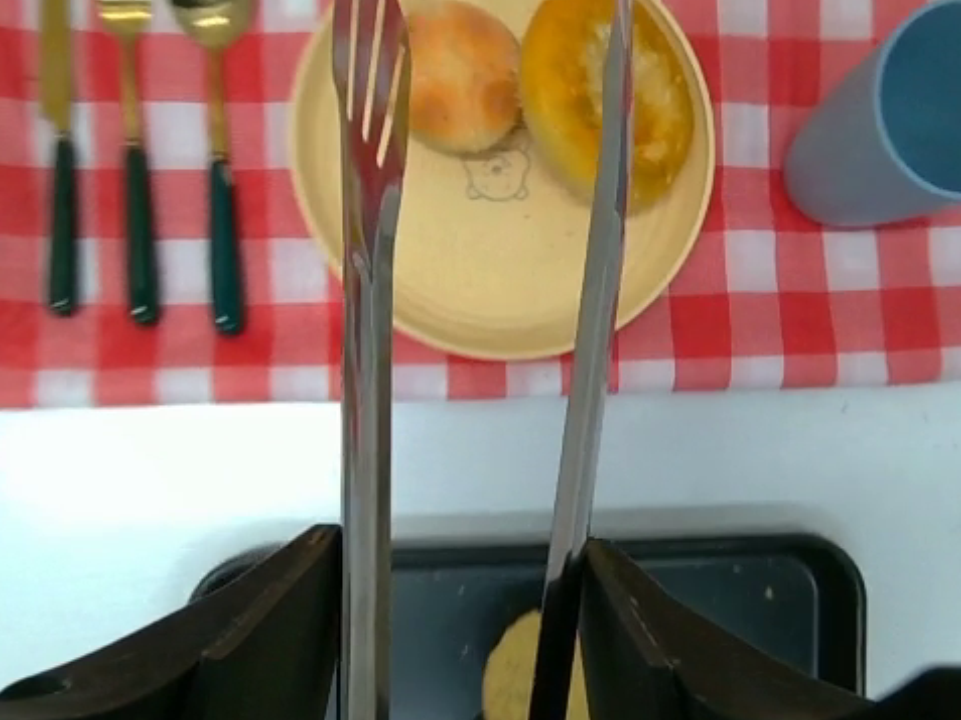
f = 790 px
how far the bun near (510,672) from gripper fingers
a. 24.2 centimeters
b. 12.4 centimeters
a

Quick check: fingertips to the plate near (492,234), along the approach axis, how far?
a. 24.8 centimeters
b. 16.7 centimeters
a

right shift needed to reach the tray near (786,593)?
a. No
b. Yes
b

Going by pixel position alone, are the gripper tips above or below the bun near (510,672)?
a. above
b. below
a

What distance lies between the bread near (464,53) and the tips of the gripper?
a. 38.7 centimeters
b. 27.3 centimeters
b

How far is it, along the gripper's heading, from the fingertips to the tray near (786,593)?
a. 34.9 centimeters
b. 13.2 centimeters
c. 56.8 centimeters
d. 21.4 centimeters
b

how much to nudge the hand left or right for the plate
Right: 0.5 centimeters

